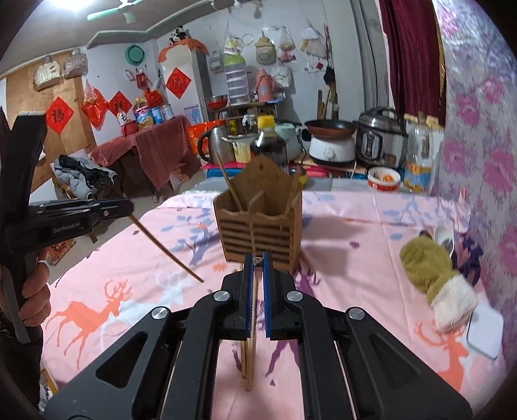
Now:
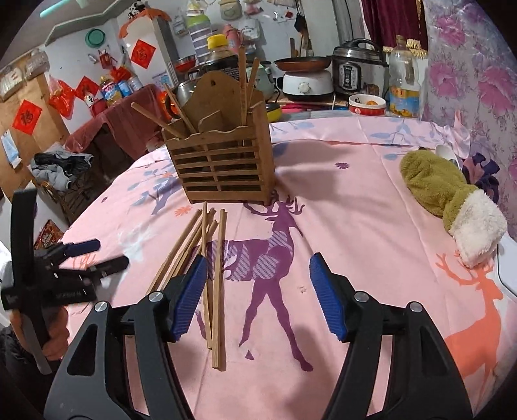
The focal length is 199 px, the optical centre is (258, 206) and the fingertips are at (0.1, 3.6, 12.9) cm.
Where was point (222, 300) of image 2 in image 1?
[255, 345]
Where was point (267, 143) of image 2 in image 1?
[299, 226]
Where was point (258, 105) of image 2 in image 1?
[298, 198]
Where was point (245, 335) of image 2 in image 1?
[270, 369]
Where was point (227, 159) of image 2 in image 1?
[267, 237]
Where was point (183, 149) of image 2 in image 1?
[230, 220]
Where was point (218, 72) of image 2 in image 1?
[267, 158]
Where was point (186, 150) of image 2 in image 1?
[232, 221]
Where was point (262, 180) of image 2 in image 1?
[291, 256]
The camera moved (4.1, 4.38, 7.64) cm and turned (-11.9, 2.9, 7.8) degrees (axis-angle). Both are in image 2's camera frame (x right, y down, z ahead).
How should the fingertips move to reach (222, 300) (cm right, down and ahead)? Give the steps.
In image 1: (255, 345)
Lens distortion: too large to triangulate
Depth ≈ 18.2 cm
Right of the camera ≈ -3.6 cm
Down from the camera ≈ 9.5 cm
From the fingertips = (right, down, depth) − fingertips = (-3.6, 9.5, 18.2) − (0.1, 3.6, 12.9) = (-3.7, 5.9, 5.3) cm
Is that point where the fingertips would close? no
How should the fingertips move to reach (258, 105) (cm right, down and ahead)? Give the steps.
In image 1: (298, 198)
Lens distortion: too large to triangulate
Depth ≈ 22.9 cm
Right of the camera ≈ 0.0 cm
Down from the camera ≈ -12.8 cm
From the fingertips = (right, down, depth) − fingertips = (0.0, -12.8, 22.9) − (0.1, 3.6, 12.9) = (-0.1, -16.4, 10.0) cm
Is that point where the fingertips would close? no
